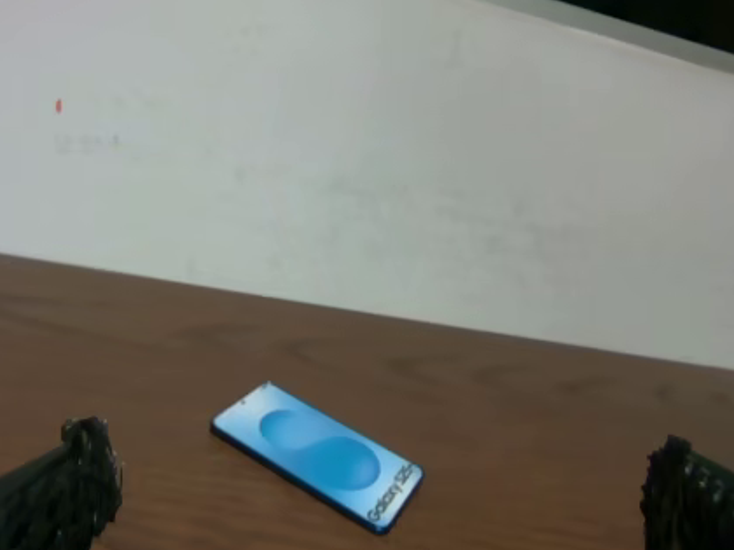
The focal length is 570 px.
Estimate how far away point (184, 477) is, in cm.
38.2
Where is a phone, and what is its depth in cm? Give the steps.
Location: (360, 477)
Edge pixels: (236, 402), (404, 503)
Apparent span = √((404 − 236)² + (503 − 402)²) = 196 px
True span ≈ 15.1 cm
Distance from the camera = focal length × true span / apparent span = 570 × 15.1 / 196 = 43.9 cm
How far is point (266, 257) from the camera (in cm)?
61.3
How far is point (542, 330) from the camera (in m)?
0.711
